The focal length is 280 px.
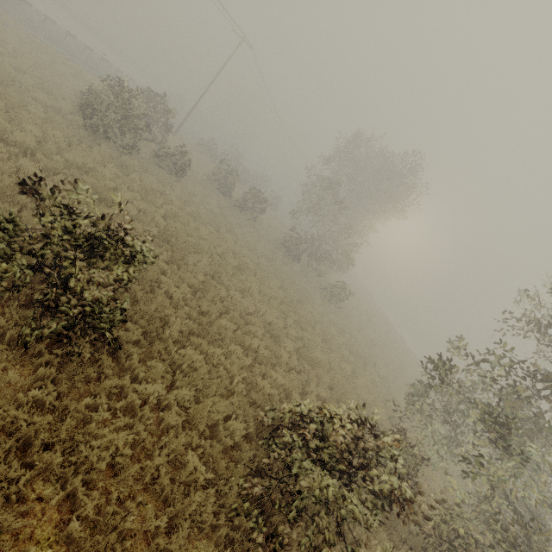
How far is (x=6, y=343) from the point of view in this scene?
15.6 ft

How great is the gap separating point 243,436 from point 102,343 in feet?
13.3

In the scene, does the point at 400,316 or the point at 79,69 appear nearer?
the point at 79,69

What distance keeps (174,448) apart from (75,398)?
6.60ft

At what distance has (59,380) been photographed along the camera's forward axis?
484 cm

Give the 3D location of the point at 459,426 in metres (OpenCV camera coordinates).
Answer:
(6.60, 5.42, 9.94)

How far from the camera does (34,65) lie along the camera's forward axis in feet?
50.4

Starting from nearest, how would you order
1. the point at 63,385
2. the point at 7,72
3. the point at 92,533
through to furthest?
1. the point at 92,533
2. the point at 63,385
3. the point at 7,72

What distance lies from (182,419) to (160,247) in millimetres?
7116

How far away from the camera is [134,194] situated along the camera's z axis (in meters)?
12.2

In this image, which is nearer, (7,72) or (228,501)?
(228,501)

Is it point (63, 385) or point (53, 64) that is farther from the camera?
point (53, 64)

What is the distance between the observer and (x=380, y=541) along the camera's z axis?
6965mm

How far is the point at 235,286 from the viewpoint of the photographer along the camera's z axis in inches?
496

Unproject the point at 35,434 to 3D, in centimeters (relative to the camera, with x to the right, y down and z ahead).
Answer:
(-353, 233, 406)

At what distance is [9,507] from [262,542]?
3781 mm

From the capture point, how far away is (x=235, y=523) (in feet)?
16.2

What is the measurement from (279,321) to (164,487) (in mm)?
8081

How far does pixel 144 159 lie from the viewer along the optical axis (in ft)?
54.1

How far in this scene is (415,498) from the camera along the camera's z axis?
4.60 metres

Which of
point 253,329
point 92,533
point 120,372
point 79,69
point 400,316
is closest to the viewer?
point 92,533
